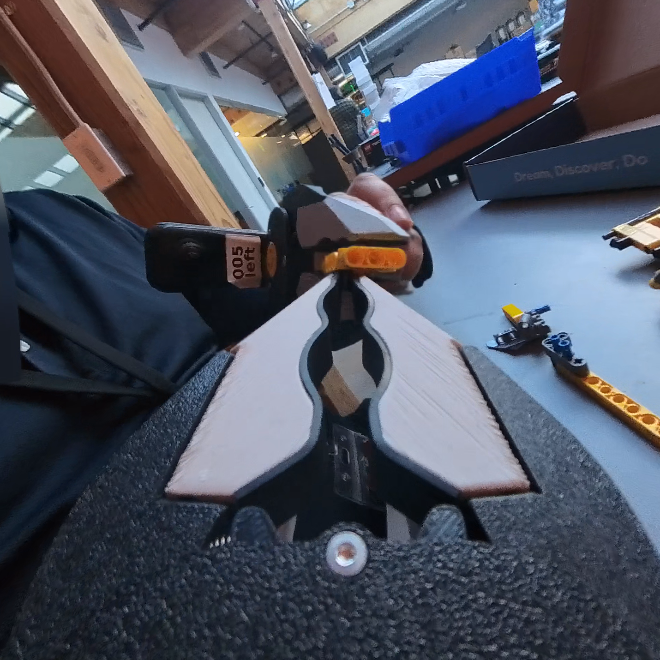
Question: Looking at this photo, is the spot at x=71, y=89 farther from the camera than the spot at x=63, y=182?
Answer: no

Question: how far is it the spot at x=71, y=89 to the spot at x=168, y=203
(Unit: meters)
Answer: 0.282

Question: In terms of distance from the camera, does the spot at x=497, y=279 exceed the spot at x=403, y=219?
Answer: yes

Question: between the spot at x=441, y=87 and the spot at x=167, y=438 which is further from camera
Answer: spot at x=441, y=87

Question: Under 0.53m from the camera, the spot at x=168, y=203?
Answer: no

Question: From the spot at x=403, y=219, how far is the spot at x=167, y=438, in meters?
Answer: 0.189

